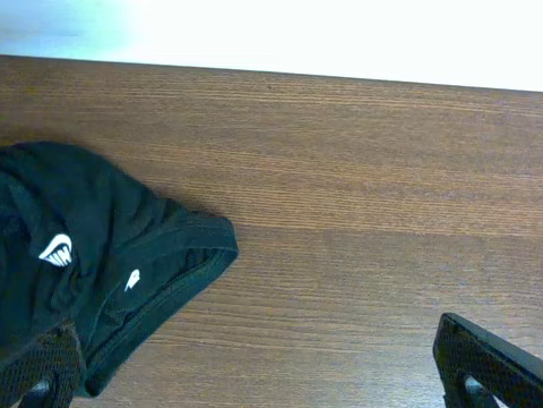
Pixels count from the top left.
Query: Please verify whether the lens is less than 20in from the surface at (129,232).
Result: yes
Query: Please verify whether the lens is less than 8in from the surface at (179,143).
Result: no
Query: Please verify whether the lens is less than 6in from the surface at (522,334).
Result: no
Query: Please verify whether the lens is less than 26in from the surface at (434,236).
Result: yes
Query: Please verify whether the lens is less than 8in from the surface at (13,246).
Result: no
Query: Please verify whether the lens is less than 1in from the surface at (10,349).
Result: no
